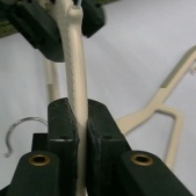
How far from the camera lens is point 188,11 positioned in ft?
1.237

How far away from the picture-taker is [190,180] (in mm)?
221

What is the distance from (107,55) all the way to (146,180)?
0.263m

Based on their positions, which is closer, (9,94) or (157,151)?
(157,151)

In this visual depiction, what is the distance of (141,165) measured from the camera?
0.231ft

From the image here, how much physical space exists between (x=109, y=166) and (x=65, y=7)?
0.069 m

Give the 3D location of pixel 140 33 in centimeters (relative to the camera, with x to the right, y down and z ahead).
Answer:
(5.4, -8.4, 34.4)

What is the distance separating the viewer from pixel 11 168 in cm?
21.7

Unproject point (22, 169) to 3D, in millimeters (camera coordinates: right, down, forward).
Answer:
(-19, 19, 62)

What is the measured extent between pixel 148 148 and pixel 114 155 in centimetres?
16.7

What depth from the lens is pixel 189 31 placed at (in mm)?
347

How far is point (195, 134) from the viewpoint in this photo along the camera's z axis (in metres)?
0.249

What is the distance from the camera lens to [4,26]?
32.6 cm

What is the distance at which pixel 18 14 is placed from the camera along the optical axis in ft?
0.453

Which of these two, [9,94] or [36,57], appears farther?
[36,57]

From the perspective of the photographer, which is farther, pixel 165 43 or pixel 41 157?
pixel 165 43

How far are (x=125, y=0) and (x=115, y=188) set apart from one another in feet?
1.188
